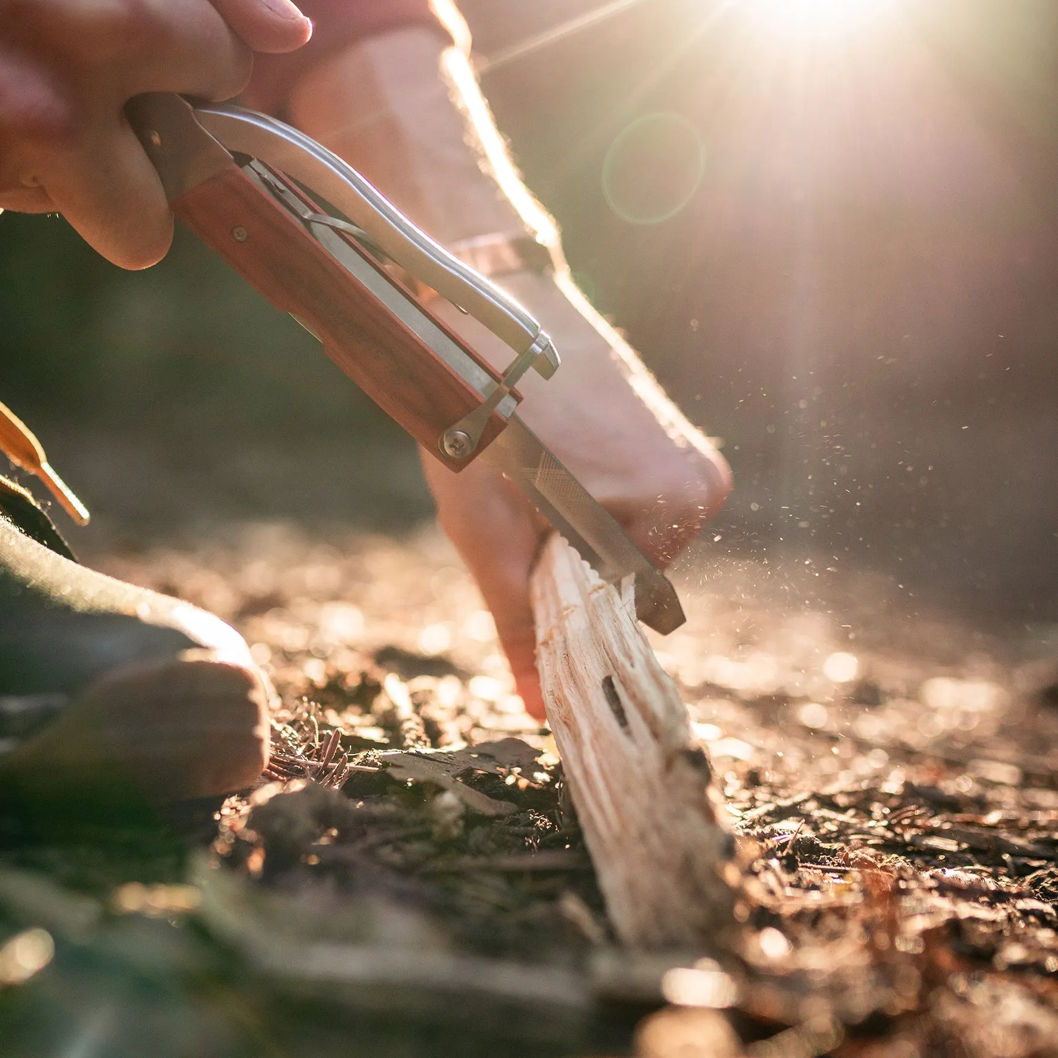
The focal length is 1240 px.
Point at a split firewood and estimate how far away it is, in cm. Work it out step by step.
Pixel: (629, 758)
Edges: (553, 536), (689, 944)
Apparent span = √((689 - 553)² + (944 - 536)²) = 430 px
Actual span ≈ 9.2 cm
Depth = focal length × actual span / apparent span = 1240 × 9.2 / 430 = 26.5 cm
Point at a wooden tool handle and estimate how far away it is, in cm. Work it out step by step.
Pixel: (335, 308)
Edges: (199, 183), (485, 445)
Apparent span = √((485 - 199)² + (445 - 183)²) = 388 px
Actual span ≈ 9.3 cm
Depth = focal length × actual span / apparent span = 1240 × 9.3 / 388 = 29.7 cm
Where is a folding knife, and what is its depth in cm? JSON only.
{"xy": [353, 262], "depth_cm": 29.5}
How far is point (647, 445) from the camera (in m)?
0.339
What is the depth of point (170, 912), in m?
0.225
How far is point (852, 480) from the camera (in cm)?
39.8
